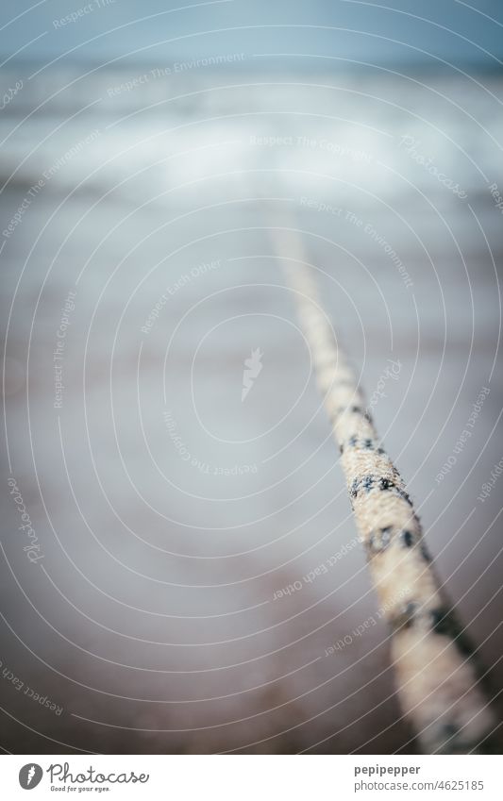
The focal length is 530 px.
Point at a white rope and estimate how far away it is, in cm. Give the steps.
Location: (394, 548)
Opposite edges: (285, 227), (462, 752)
Apparent size = sqrt((462 - 285)^2 + (752 - 227)^2) = 554 px
True size ≈ 40.0 cm
Distance from the camera = focal length * true size / apparent size = 530 * 40.0 / 554 = 38.3 cm
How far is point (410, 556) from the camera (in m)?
0.379
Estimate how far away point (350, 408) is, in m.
0.502
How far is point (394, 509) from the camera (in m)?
0.404
